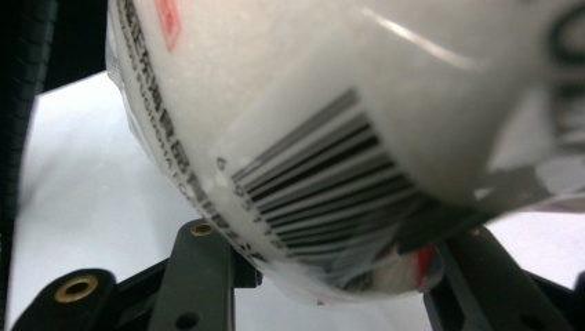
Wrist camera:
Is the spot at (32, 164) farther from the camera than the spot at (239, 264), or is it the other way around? the spot at (32, 164)
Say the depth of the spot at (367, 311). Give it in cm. around 13.7 cm
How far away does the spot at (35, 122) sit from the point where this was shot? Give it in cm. around 27.8 cm
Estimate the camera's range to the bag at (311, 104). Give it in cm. around 3.7 cm
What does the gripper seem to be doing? Grasping or holding a plastic package.
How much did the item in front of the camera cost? Can't tell from the photo.
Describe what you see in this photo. A clear plastic package with whitish contents fills much of the view, with a barcode, dark print and some red marks on it. Black gripper parts with brass-coloured round fittings show at the bottom, in front of a pale surface. A dark area runs along the left edge.
